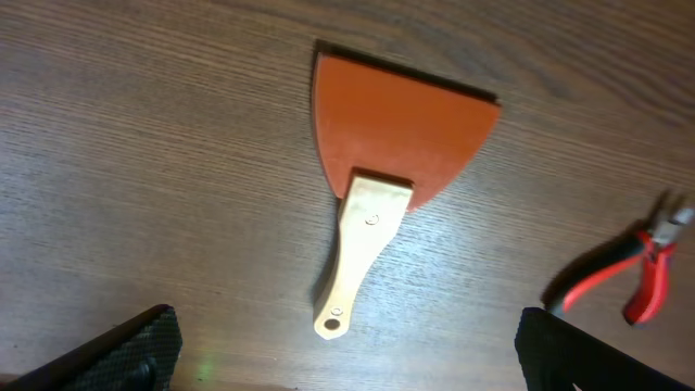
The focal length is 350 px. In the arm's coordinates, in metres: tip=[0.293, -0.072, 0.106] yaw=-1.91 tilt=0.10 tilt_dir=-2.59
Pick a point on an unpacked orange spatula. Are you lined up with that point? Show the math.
Unpacked orange spatula: pixel (404, 129)
Where the gripper would land: (330, 166)
Gap right in the image ≈ 0.039 m
Gap up in the image ≈ 0.019 m
Image right, in the arm's axes = (cos(yaw), sin(yaw)) = (cos(-1.91), sin(-1.91)) = (-0.333, -0.943)
Image up, in the arm's axes = (-sin(yaw), cos(yaw)) = (0.943, -0.333)
Move = gap right × image right + gap up × image up = 0.039 × (-0.333, -0.943) + 0.019 × (0.943, -0.333) = (0.005, -0.043) m
New position = tip + move = (0.293, -0.072) + (0.005, -0.043) = (0.298, -0.115) m
Length of the move = √(0.005² + (-0.043)²) = 0.043 m
Lined up (within 0.02 m)? 0.043 ≥ 0.02, so no
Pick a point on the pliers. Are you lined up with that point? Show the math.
Pliers: pixel (647, 243)
Where the gripper would land: (330, 166)
Gap right in the image ≈ 0.207 m
Gap up in the image ≈ -0.061 m
Image right, in the arm's axes = (cos(yaw), sin(yaw)) = (cos(-1.91), sin(-1.91)) = (-0.333, -0.943)
Image up, in the arm's axes = (-sin(yaw), cos(yaw)) = (0.943, -0.333)
Move = gap right × image right + gap up × image up = 0.207 × (-0.333, -0.943) + (-0.061) × (0.943, -0.333) = (-0.126, -0.175) m
New position = tip + move = (0.293, -0.072) + (-0.126, -0.175) = (0.167, -0.247) m
Length of the move = √((-0.126)² + (-0.175)²) = 0.216 m
Lined up (within 0.02 m)? 0.216 ≥ 0.02, so no
